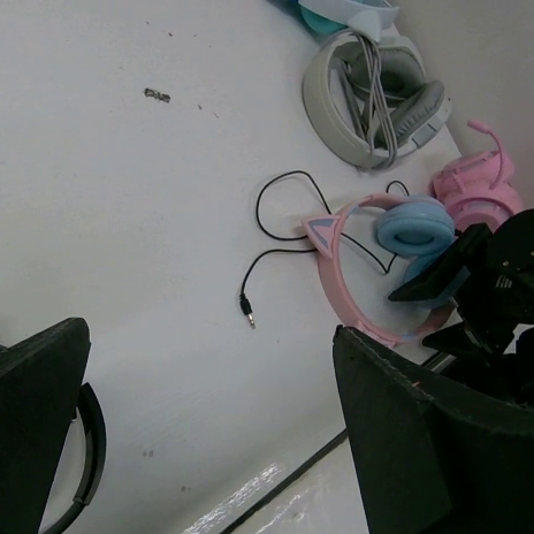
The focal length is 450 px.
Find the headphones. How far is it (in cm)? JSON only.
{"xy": [379, 135], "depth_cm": 59.2}
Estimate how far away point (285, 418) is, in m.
0.42
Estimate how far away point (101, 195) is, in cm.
38.9
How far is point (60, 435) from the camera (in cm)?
12.8
